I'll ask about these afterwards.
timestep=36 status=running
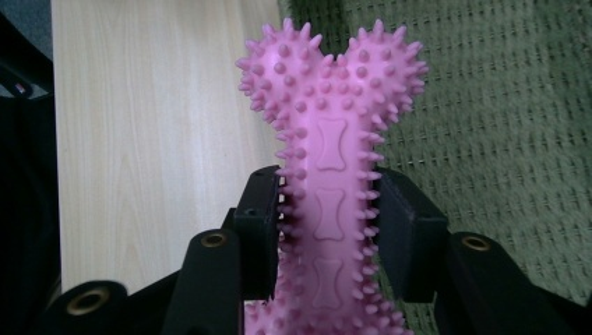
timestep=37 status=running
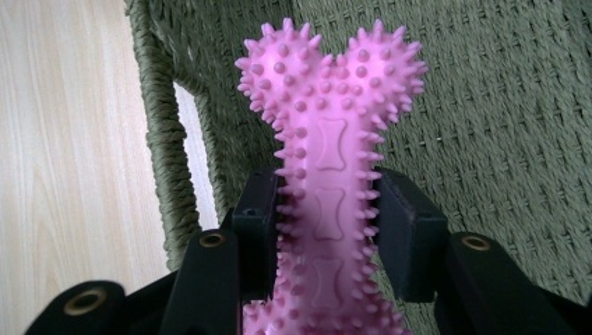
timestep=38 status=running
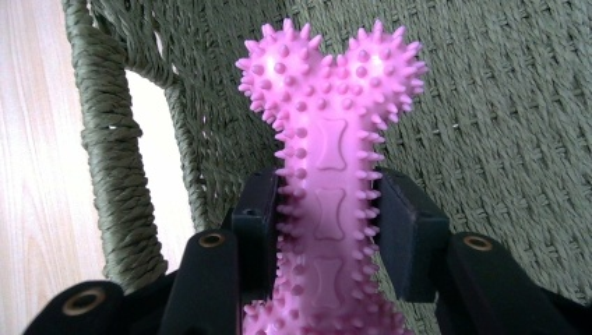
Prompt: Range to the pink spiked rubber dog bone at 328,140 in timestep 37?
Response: Around 7.5 cm.

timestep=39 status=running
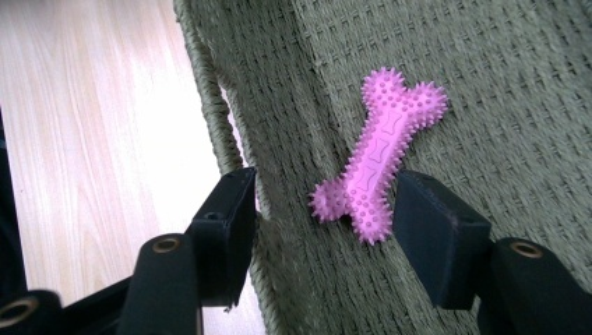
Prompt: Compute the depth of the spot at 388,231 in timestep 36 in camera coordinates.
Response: 7.8 cm, roughly.

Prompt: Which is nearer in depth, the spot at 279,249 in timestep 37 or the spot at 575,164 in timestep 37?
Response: The spot at 279,249 in timestep 37, I think.

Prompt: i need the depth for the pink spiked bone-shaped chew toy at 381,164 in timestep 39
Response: It's about 19.9 cm away.

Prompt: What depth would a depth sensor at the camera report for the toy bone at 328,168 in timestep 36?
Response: The depth is 7.5 cm.

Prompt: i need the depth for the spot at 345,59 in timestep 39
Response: Roughly 24.3 cm from the viewpoint.

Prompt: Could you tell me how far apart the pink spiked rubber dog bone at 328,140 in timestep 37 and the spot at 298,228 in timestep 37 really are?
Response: It's about 2.3 cm.

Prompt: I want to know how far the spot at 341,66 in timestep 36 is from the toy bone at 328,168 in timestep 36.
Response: Somewhere around 2.6 cm.

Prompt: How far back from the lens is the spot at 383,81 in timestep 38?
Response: It's 7.5 cm away.

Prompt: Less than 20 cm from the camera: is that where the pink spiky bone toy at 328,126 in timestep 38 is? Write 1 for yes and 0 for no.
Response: 1

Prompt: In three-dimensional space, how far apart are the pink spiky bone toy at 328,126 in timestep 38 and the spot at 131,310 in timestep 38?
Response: That's roughly 5.7 cm.

